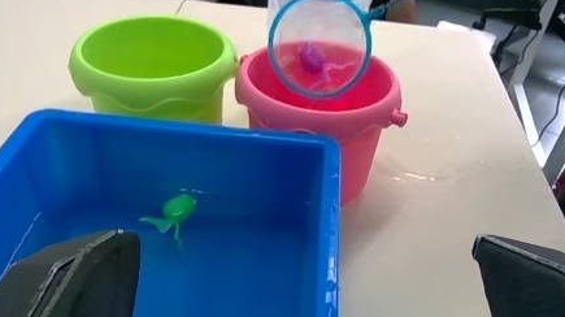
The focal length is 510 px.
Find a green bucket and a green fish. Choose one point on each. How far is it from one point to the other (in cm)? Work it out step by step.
Green bucket: at (147, 66), depth ~ 41.1 cm
Green fish: at (179, 208), depth ~ 33.0 cm
Offset in the image plane ~ 12.4 cm
Depth offset = 41.1 - 33.0 = 8.1 cm
Straight-line distance = sqrt(offset in the image plane**2 + depth offset**2) = sqrt(12.4**2 + 8.1**2) = 14.8 cm
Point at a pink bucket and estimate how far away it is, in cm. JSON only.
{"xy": [355, 117], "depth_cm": 31.8}
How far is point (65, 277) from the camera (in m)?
0.07
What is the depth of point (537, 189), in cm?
43.6
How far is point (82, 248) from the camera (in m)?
0.08
